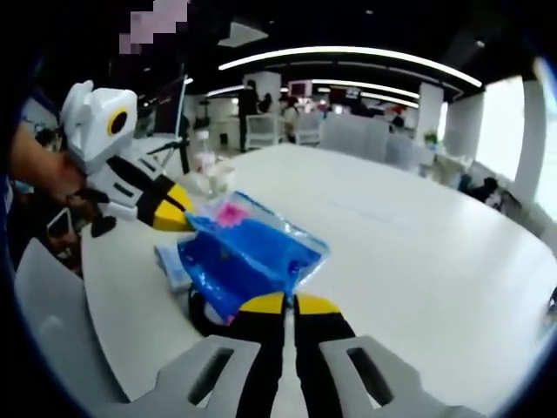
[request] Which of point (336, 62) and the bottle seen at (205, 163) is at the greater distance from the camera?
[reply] point (336, 62)
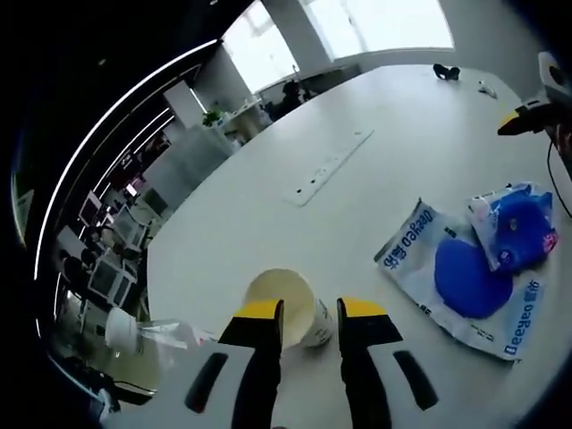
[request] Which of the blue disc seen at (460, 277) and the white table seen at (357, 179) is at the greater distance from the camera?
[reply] the white table
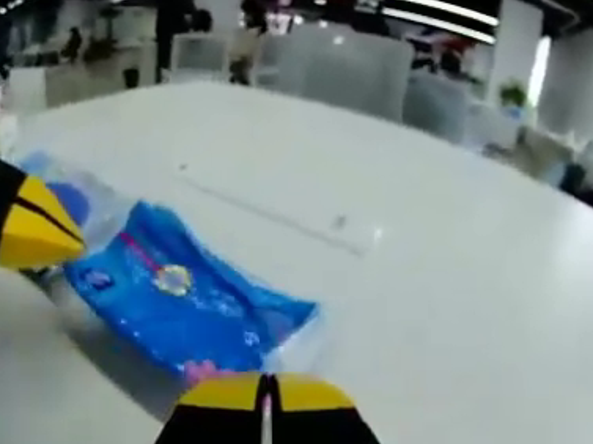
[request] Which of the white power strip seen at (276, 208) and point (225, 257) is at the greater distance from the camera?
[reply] the white power strip seen at (276, 208)
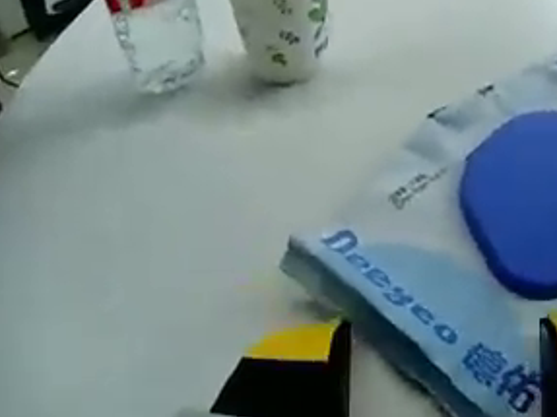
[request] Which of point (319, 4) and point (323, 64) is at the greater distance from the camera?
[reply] point (323, 64)
